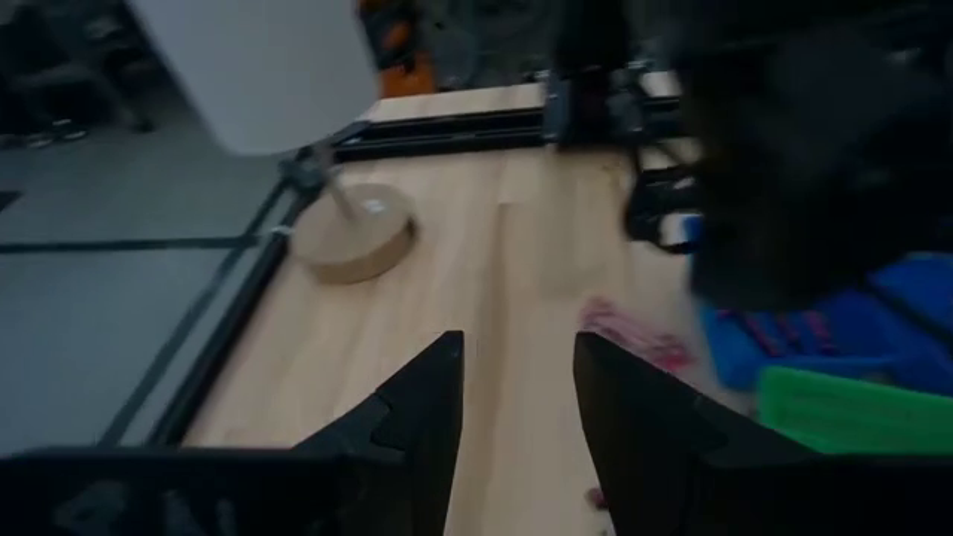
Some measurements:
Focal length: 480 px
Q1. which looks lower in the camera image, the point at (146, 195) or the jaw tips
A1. The jaw tips

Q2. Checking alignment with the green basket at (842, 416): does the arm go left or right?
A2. Right

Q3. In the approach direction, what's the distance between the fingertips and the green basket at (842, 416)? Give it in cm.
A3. Approx. 16.9 cm

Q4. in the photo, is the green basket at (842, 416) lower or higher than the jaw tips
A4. Lower

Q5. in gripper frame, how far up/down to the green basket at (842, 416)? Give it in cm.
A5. 14.2 cm down

